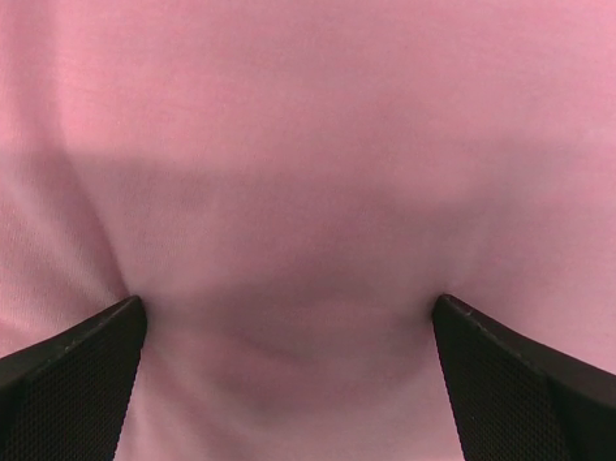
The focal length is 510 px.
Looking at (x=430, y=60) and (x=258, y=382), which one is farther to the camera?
(x=258, y=382)

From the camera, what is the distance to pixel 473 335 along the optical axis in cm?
11.8

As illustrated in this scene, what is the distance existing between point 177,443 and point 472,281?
0.351 feet

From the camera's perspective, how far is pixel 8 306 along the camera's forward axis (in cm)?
14.4

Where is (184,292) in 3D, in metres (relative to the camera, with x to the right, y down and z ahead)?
(-0.035, 0.018, 0.144)

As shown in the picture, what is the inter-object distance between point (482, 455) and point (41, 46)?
0.140 metres

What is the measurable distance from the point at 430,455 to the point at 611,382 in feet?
0.335

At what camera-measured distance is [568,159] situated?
0.452ft

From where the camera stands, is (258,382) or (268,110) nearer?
(268,110)

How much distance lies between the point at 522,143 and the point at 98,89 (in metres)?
0.109

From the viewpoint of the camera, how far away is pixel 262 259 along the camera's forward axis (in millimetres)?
140

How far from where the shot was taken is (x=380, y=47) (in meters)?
0.126

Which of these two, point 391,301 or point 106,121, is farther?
point 391,301

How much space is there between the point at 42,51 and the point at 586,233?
15.2 cm

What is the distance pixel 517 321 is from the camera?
15.4cm

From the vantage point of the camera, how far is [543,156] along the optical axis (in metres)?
0.137

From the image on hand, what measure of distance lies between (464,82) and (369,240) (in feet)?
0.154

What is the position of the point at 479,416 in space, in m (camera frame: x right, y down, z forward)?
(0.038, 0.041, 0.113)

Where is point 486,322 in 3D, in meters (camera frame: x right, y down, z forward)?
(0.041, 0.021, 0.120)

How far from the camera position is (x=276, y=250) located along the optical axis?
0.139 m

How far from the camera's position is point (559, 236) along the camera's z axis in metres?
0.145
